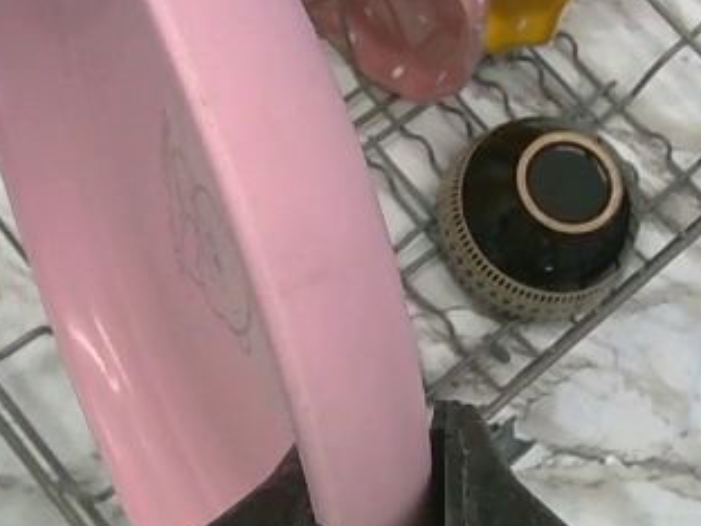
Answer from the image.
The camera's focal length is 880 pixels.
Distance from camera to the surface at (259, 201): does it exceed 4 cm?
yes

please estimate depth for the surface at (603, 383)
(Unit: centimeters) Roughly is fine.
47 cm

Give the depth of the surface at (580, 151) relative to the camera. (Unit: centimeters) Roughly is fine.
44 cm

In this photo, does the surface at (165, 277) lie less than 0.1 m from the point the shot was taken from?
no

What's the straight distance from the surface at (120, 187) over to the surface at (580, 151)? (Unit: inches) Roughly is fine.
11 in

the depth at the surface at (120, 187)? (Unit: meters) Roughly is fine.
0.23 m

